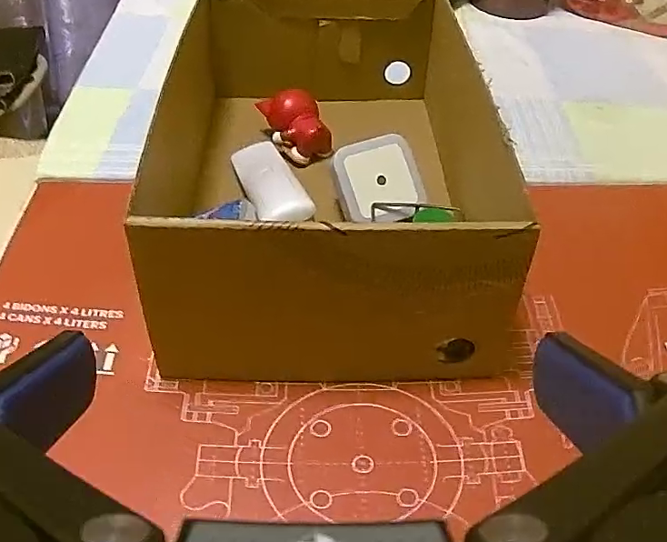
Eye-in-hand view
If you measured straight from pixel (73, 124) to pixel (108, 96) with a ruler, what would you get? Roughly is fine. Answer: 55 mm.
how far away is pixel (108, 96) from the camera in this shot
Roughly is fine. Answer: 635 mm.
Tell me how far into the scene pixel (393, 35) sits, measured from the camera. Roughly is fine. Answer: 589 mm.
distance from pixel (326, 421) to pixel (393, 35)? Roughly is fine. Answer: 366 mm.
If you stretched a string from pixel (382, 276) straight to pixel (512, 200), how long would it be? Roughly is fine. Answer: 89 mm.
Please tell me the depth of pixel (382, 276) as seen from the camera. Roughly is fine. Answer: 345 mm.
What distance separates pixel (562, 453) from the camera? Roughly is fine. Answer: 377 mm.
